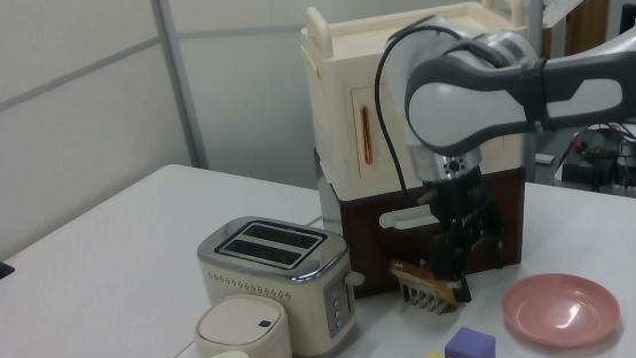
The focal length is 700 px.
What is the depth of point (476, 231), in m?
0.913
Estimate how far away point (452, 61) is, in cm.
70.3
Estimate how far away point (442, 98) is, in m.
0.691
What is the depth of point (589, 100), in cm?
63.1
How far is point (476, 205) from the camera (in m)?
0.871
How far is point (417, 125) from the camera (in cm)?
72.0
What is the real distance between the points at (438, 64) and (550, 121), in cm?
12.6
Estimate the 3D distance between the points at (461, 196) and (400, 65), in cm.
17.5
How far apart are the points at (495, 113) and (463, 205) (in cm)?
20.4
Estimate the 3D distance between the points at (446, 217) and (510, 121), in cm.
22.3
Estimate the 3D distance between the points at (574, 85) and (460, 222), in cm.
28.8
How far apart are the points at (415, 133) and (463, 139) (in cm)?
5.5
